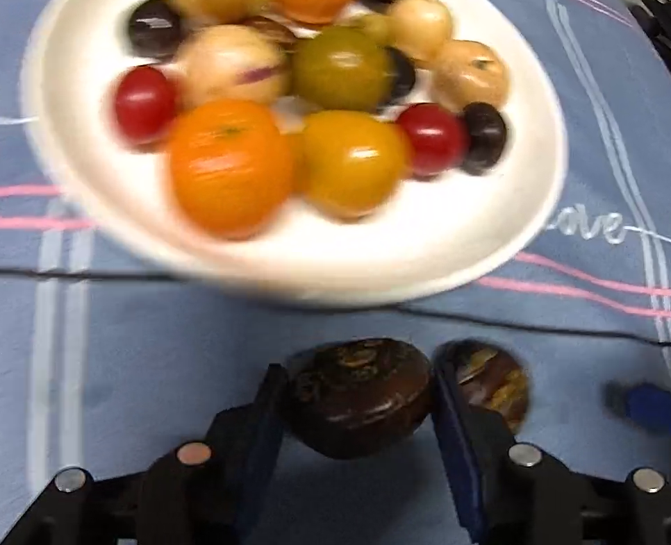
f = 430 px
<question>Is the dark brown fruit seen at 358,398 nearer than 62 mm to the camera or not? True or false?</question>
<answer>False</answer>
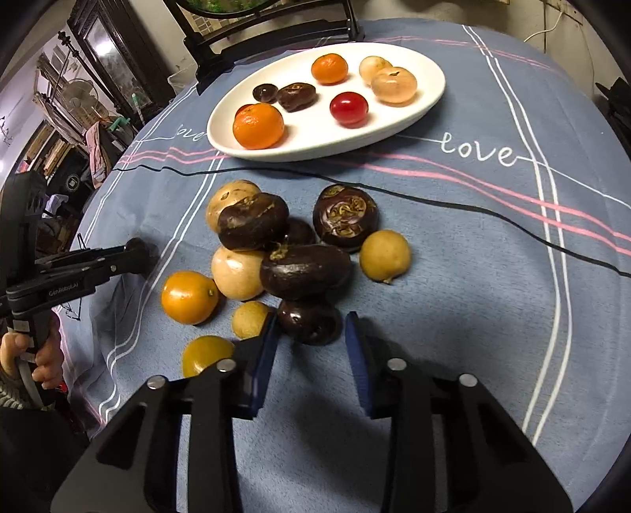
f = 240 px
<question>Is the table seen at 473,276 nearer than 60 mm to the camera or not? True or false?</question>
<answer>False</answer>
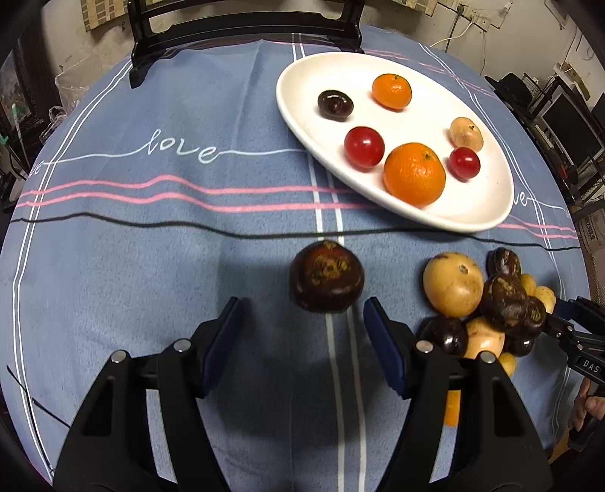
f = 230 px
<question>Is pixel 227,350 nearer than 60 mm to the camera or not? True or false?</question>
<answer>False</answer>
